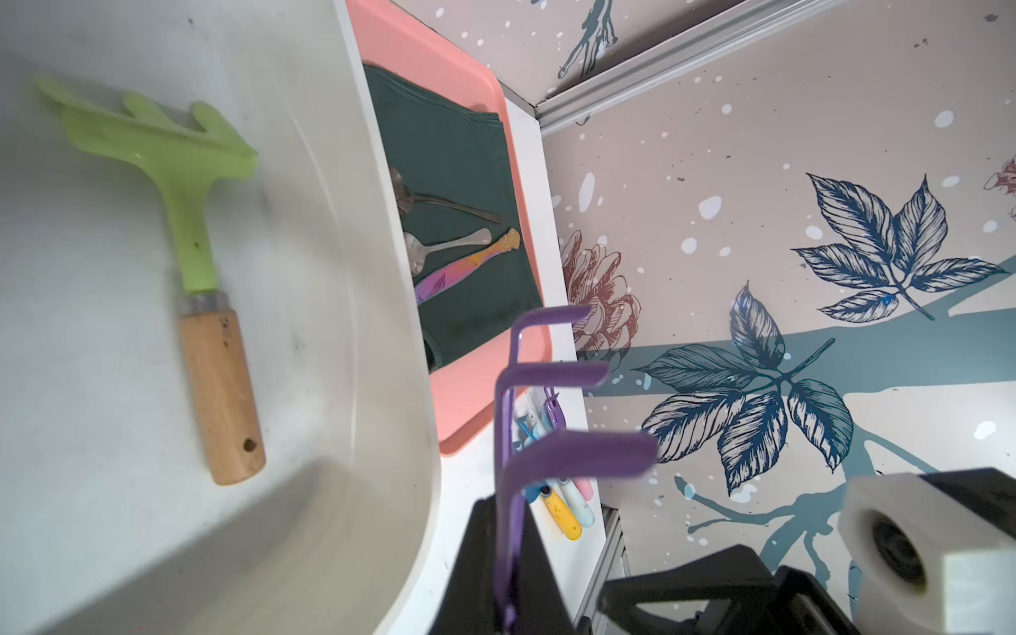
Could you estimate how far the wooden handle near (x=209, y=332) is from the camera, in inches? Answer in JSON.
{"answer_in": 6.6}
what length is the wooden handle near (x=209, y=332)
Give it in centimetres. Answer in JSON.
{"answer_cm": 7.8}
